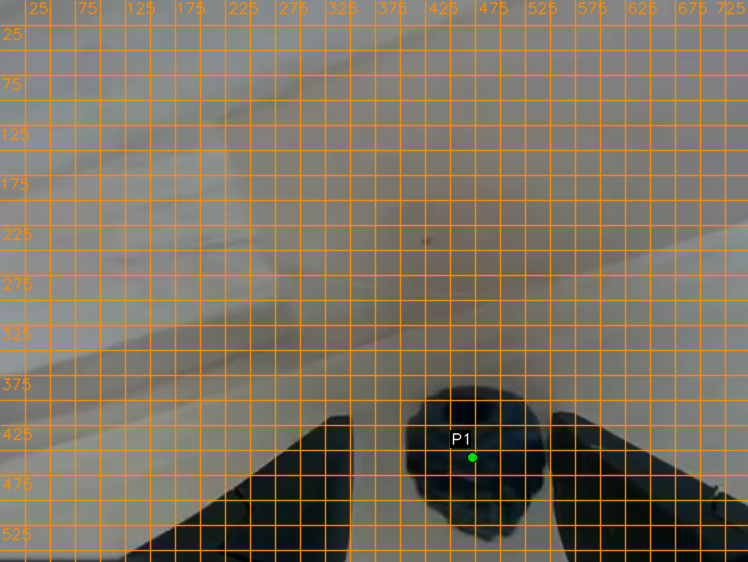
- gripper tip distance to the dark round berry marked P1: 11mm.
